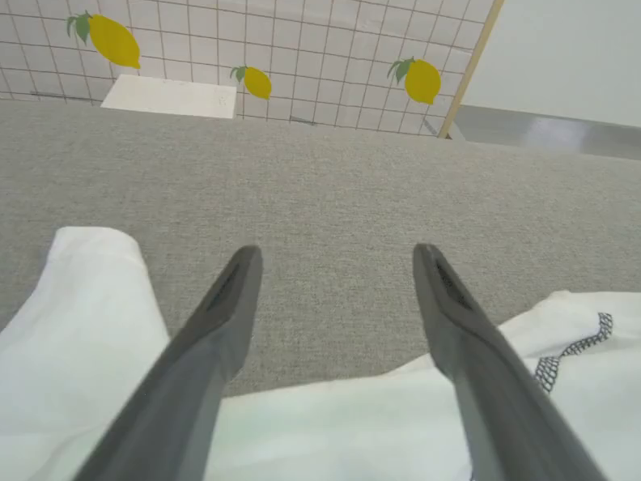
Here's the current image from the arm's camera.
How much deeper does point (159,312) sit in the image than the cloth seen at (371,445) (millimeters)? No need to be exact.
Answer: Close to 34 millimetres.
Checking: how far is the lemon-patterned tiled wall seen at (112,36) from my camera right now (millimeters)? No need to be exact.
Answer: 687 millimetres or so.
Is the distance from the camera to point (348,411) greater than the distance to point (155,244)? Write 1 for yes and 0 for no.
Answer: 0
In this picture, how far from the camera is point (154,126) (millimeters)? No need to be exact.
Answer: Close to 289 millimetres.
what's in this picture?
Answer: Two dark gripper fingers over white fabric on a grey surface, with a white grid-patterned backdrop decorated with lemons behind it.
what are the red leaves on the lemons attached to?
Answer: the leaves are green, not red
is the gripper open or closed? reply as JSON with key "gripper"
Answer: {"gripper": "open"}
